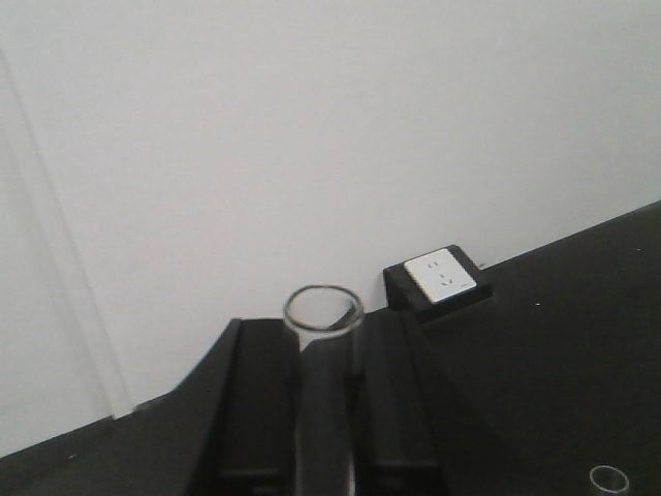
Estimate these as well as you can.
Of the two, the spot at pixel (609, 104) and the spot at pixel (19, 406), which is closest to the camera? Answer: spot at pixel (19, 406)
How much extra distance from the camera does the spot at pixel (524, 186) have compared with the spot at pixel (449, 358), in mm? Just the number. Answer: 240
Find the distance between the spot at pixel (601, 310) and the camera. (Unit: mm) Just the number. Answer: 752
Camera-to-spot at pixel (337, 145) range, in mm? Just the number. Answer: 763
distance from camera to the spot at pixel (191, 221), in mm? Just the number. Answer: 697
